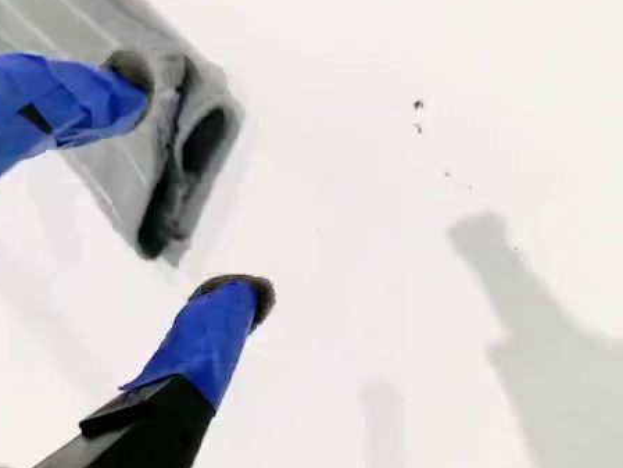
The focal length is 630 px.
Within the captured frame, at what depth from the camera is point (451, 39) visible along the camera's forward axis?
0.22 metres

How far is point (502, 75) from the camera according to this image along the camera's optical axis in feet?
0.69

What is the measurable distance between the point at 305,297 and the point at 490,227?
89 millimetres

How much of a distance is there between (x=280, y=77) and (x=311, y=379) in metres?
0.13

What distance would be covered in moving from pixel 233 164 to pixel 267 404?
0.11 metres

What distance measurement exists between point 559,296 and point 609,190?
0.119 ft

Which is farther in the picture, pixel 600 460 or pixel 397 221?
pixel 397 221

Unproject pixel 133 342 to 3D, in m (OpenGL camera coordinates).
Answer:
(-0.101, -0.062, -0.355)

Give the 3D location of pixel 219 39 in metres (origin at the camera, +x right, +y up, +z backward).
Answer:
(-0.043, 0.092, -0.296)

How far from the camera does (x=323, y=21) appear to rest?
0.26m

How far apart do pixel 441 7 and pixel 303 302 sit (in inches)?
5.09

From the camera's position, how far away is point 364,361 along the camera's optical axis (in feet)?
0.82

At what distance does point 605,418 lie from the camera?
196 mm

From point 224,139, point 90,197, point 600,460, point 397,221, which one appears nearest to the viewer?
point 600,460

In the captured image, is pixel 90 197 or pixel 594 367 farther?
pixel 90 197

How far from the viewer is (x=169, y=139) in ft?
0.93

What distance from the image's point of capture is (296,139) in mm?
269

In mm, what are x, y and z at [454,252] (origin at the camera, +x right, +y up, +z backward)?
(51, -6, -225)

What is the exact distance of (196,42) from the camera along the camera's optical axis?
30.7 centimetres

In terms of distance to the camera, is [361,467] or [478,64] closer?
[478,64]

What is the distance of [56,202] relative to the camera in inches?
16.12

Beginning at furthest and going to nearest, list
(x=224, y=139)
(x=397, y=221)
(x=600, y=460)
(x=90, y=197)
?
(x=90, y=197) → (x=224, y=139) → (x=397, y=221) → (x=600, y=460)

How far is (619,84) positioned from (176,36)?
0.21 m
